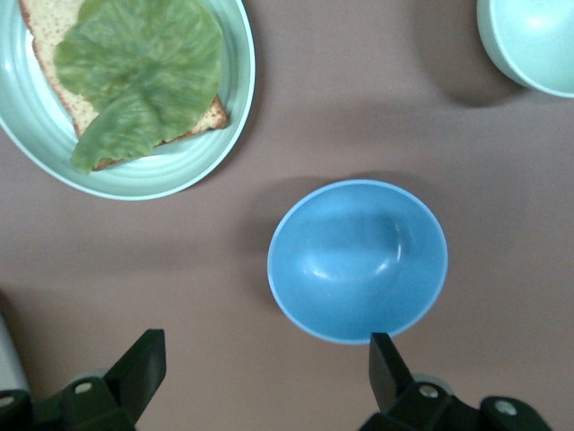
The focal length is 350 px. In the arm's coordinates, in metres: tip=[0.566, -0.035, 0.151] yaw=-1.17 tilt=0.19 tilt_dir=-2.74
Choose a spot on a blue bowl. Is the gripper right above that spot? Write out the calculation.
Blue bowl: at (357, 259)
Going straight down, the gripper lands at: (276, 261)
Gap right in the picture ≈ 0.071 m
Gap up in the picture ≈ -0.017 m
Picture right, in the arm's axes = (cos(yaw), sin(yaw)) = (cos(-1.17), sin(-1.17)) = (0.390, -0.921)
Picture up, in the arm's axes = (-sin(yaw), cos(yaw)) = (0.921, 0.390)
Move = gap right × picture right + gap up × picture up = 0.071 × (0.390, -0.921) + (-0.017) × (0.921, 0.390) = (0.012, -0.072) m
New position = tip + move = (0.566, -0.035) + (0.012, -0.072) = (0.578, -0.107) m
Length of the move = √(0.012² + (-0.072)²) = 0.073 m
Lined up (within 0.02 m)? 0.073 ≥ 0.02, so no
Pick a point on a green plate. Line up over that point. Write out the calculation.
Green plate: at (34, 118)
Going straight down, the gripper lands at: (276, 261)
Gap right in the picture ≈ -0.184 m
Gap up in the picture ≈ 0.109 m
Picture right, in the arm's axes = (cos(yaw), sin(yaw)) = (cos(-1.17), sin(-1.17)) = (0.390, -0.921)
Picture up, in the arm's axes = (-sin(yaw), cos(yaw)) = (0.921, 0.390)
Move = gap right × picture right + gap up × picture up = -0.184 × (0.390, -0.921) + 0.109 × (0.921, 0.390) = (0.029, 0.212) m
New position = tip + move = (0.566, -0.035) + (0.029, 0.212) = (0.595, 0.177) m
Length of the move = √(0.029² + 0.212²) = 0.214 m
Lined up before the move (within 0.02 m)? 0.214 ≥ 0.02, so no
